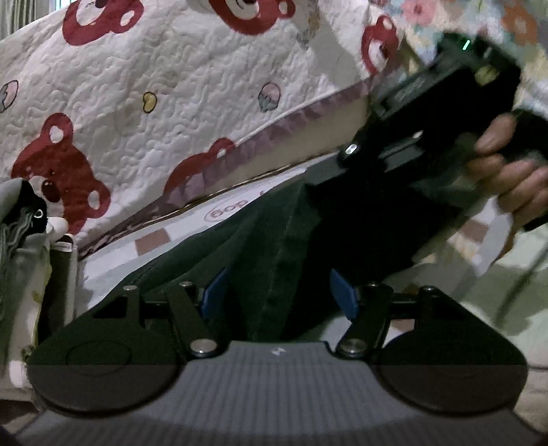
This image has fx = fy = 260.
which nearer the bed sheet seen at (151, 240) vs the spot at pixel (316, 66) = The bed sheet seen at (151, 240)
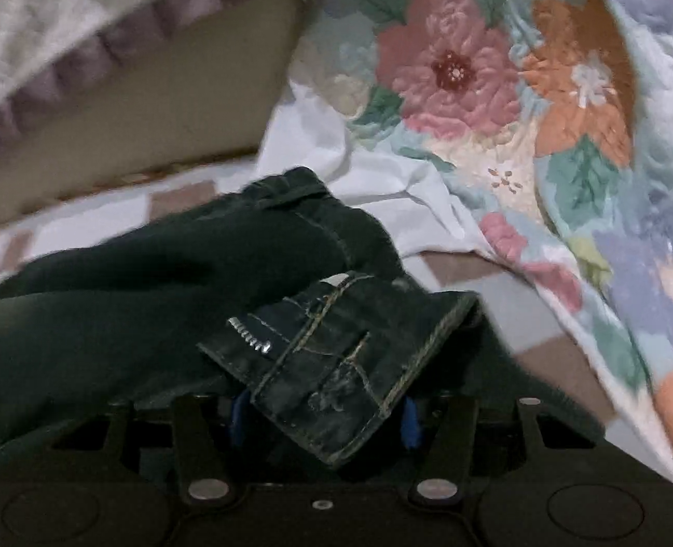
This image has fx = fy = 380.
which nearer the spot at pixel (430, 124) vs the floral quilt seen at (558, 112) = The floral quilt seen at (558, 112)
